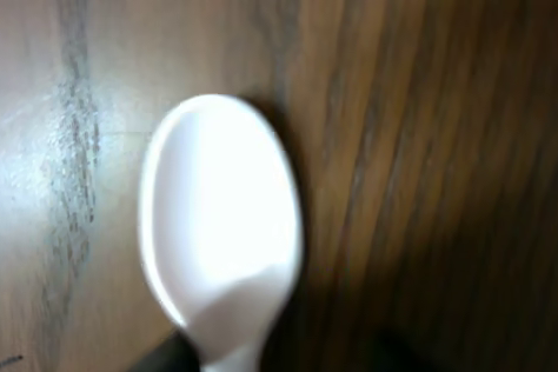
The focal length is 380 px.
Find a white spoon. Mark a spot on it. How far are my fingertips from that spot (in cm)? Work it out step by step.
Where the fingertips would meet: pixel (273, 347), depth: about 9.5 cm
White spoon: pixel (220, 227), depth: about 8.2 cm
Forward = object depth - fingertip depth = 8.2 - 9.5 = -1.3 cm
Right of the fingertips: about -1.1 cm
Down from the fingertips: about -3.0 cm
Distance = sqrt(forward^2 + right^2 + down^2) = sqrt((-1.3)^2 + (-1.1)^2 + (-3.0)^2) = 3.4 cm
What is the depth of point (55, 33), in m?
0.076
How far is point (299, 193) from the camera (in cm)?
8.5
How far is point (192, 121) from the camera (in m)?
0.077
